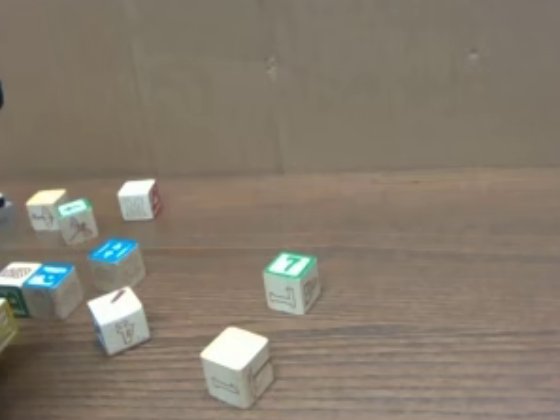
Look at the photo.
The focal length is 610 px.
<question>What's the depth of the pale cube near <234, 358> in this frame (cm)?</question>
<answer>34.5 cm</answer>
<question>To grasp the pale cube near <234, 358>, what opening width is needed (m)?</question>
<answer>0.046 m</answer>
